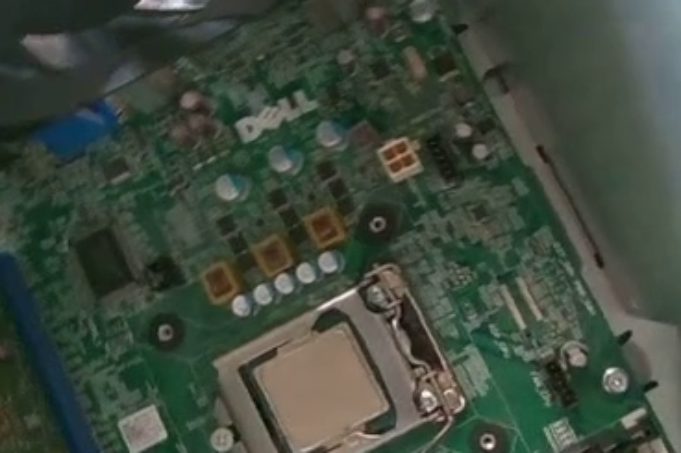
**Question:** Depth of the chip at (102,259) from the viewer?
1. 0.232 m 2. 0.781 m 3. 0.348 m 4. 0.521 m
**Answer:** 1.

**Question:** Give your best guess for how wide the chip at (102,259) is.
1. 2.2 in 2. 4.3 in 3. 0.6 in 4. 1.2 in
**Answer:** 3.

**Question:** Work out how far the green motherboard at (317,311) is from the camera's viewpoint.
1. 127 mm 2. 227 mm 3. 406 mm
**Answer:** 2.

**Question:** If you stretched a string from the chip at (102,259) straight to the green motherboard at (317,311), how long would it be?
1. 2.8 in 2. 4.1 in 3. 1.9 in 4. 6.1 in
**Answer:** 1.

